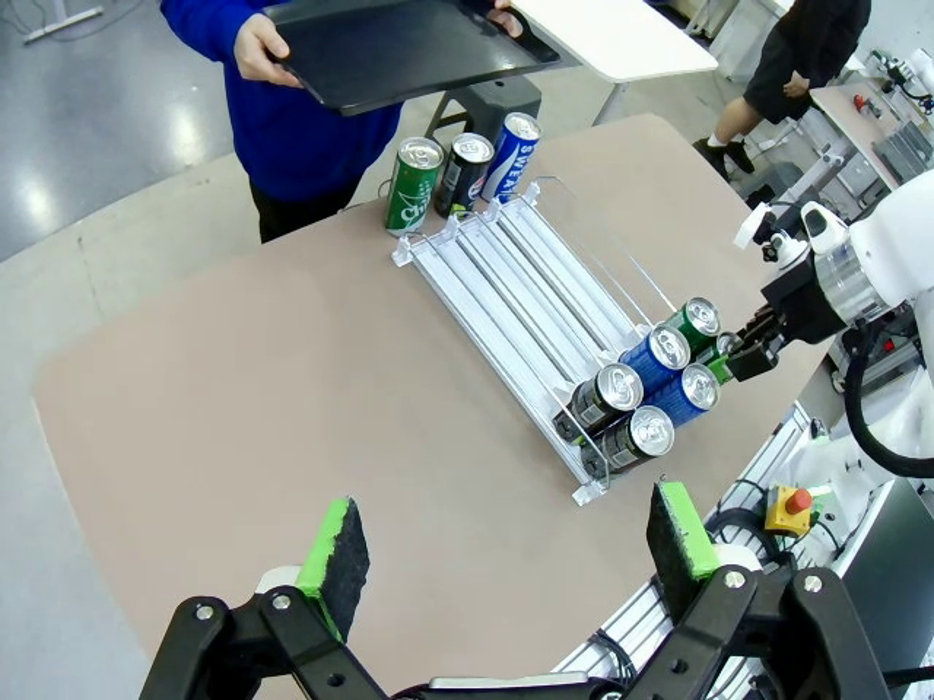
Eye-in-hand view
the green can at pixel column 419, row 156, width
roughly 50mm

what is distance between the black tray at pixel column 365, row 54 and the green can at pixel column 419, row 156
roughly 174mm

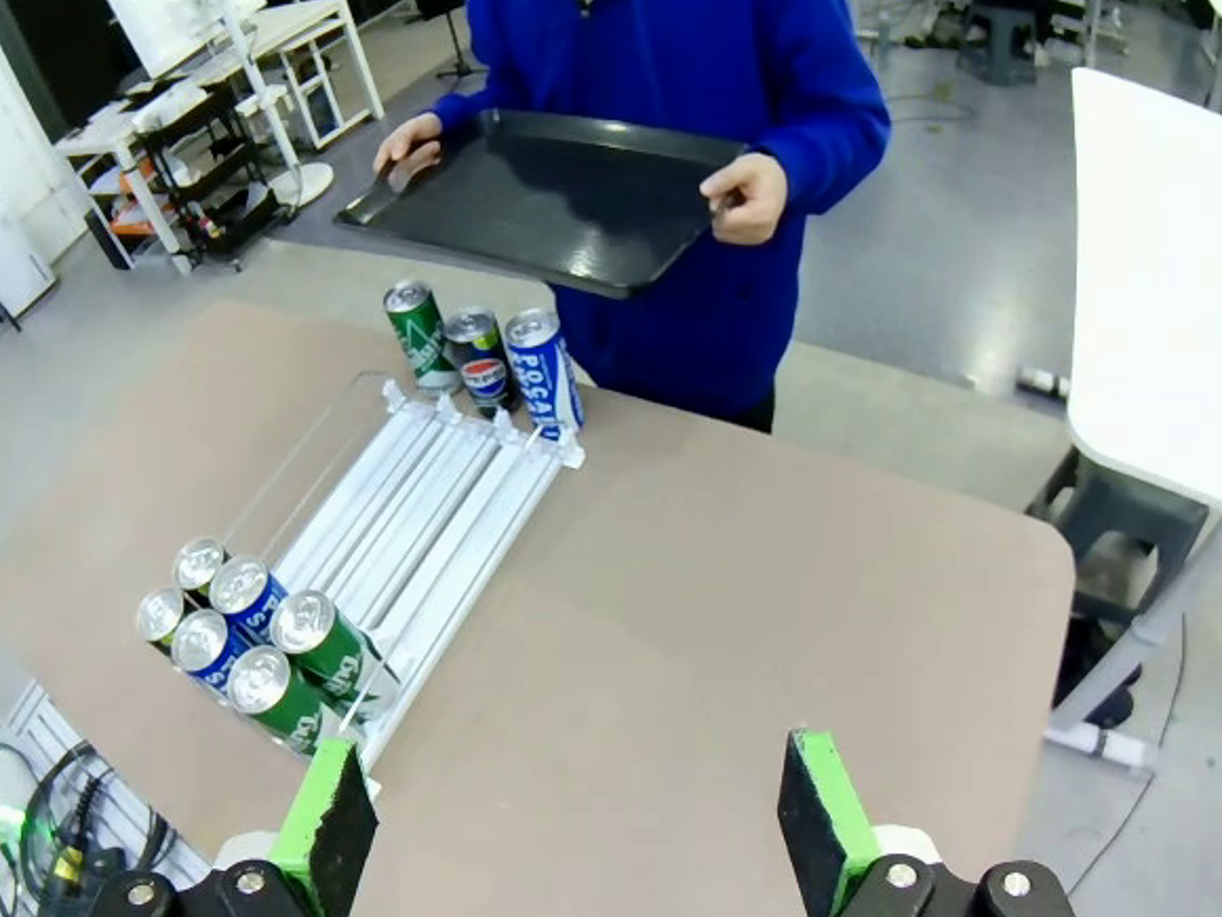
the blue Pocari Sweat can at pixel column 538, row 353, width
roughly 51mm

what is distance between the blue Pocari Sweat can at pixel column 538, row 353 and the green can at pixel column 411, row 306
roughly 155mm

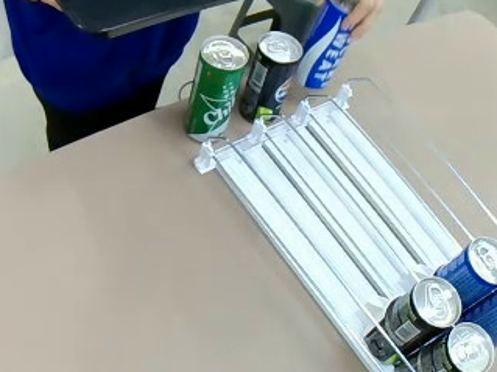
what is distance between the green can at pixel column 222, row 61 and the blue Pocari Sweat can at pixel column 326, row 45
roughly 155mm

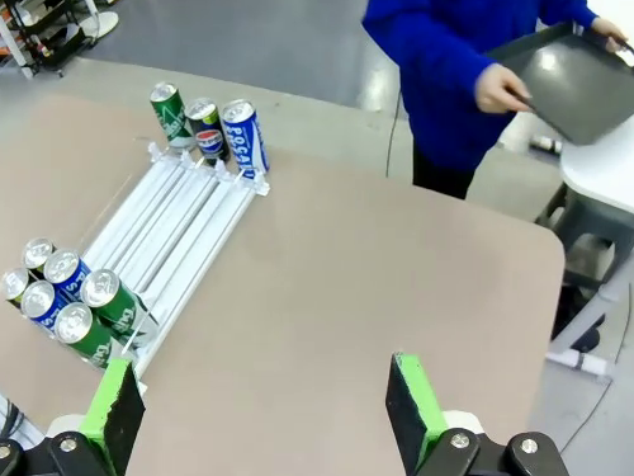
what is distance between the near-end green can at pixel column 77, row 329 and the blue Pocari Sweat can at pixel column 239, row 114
roughly 379mm

